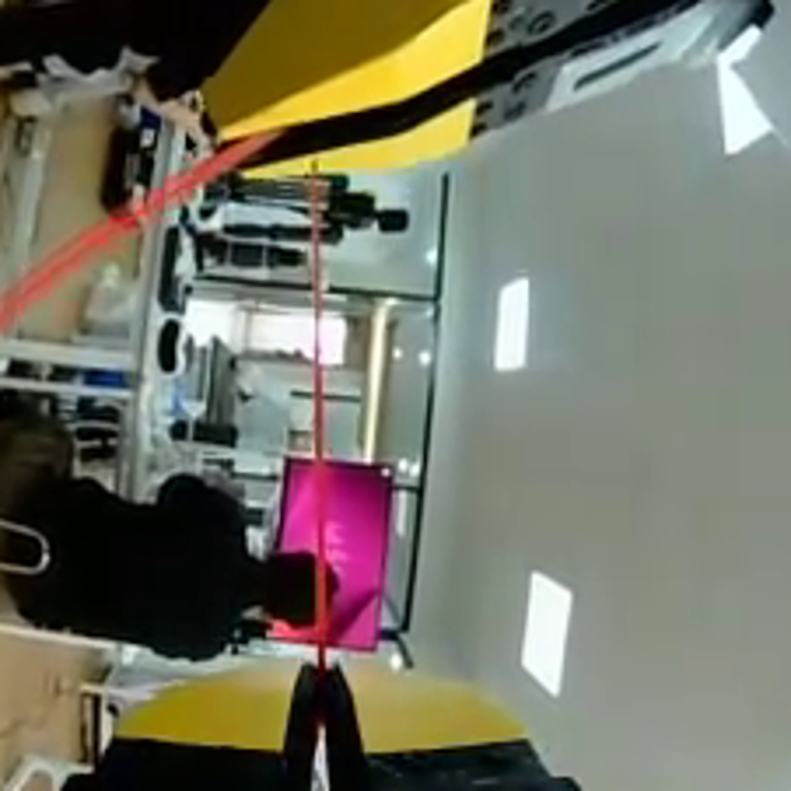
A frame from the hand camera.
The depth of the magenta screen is 2322 millimetres.
